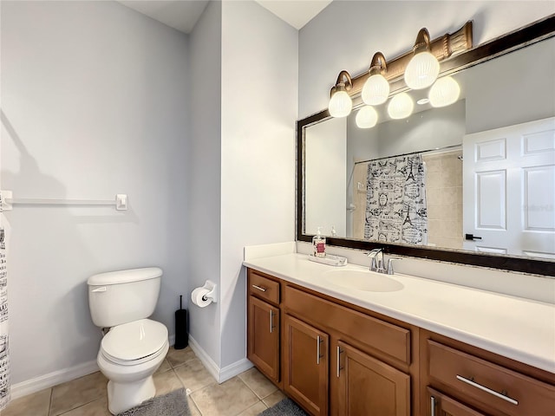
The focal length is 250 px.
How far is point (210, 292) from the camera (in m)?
1.687
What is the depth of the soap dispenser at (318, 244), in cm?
173.1
